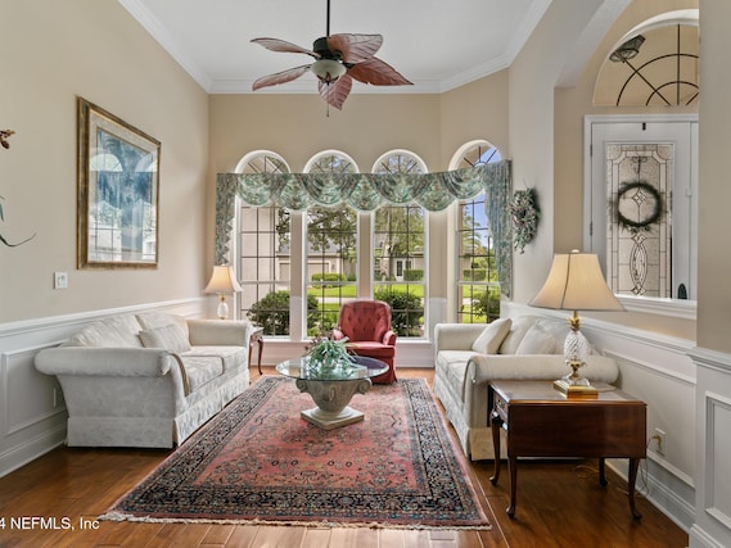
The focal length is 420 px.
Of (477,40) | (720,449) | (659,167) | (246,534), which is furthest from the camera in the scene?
(477,40)

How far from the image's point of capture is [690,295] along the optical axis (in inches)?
122

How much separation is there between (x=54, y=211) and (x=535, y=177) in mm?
4081

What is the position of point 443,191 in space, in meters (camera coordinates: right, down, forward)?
(1.03, -1.08, 5.54)

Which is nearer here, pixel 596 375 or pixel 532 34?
pixel 596 375

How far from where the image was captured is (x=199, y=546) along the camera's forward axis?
2023mm

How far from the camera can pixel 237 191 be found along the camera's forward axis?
578 centimetres

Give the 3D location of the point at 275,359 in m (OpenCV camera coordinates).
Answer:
(-1.24, 1.19, 5.86)

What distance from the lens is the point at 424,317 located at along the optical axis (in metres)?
5.85

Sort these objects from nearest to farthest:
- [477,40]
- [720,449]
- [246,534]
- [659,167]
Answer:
[720,449] < [246,534] < [659,167] < [477,40]

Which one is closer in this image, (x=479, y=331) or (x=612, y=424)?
(x=612, y=424)

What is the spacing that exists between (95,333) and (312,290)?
3.00m

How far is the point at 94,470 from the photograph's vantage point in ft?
9.15

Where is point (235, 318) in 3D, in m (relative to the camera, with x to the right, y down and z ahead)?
(-1.84, 0.64, 6.02)

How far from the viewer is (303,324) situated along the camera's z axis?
19.3 feet

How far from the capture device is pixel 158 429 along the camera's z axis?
307cm

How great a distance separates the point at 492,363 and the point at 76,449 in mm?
3048

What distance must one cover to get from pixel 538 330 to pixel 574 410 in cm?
125

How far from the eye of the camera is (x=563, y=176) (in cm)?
354

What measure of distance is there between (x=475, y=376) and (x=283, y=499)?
1393mm

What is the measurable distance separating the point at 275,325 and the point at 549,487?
4.22 metres

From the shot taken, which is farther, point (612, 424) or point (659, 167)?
point (659, 167)

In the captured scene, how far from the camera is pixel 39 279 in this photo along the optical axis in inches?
119
